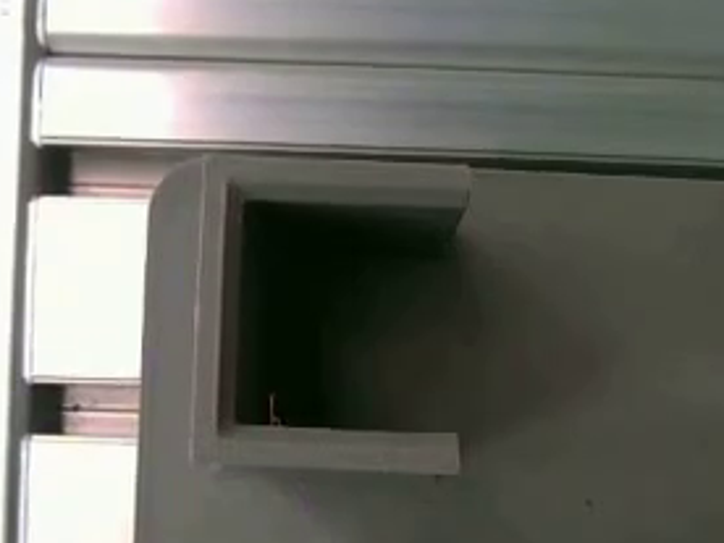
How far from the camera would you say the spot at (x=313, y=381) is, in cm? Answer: Around 16.7 centimeters.
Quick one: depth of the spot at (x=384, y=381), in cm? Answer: Around 16.7 centimeters.
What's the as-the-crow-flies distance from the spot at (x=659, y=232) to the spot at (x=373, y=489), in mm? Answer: Around 62 millimeters.
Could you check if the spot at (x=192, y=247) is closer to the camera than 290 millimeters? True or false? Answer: True.
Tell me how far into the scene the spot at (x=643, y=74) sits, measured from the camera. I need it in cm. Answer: Around 18.1 centimeters.
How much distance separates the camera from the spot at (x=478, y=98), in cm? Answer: Around 18.0 centimeters.
